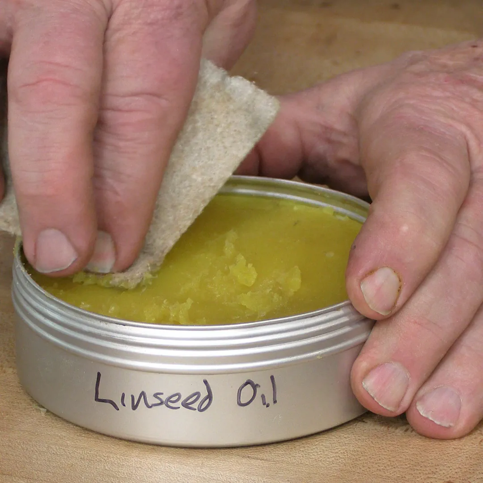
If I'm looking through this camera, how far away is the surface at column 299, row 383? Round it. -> roughly 11 in
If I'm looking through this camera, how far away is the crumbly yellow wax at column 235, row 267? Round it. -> roughly 12 in
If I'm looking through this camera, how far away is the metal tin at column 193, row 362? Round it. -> roughly 10 in
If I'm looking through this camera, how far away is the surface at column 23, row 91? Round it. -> roughly 11 in
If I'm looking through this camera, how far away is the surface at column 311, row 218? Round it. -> roughly 14 in
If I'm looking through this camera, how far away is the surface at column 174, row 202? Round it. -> roughly 12 in
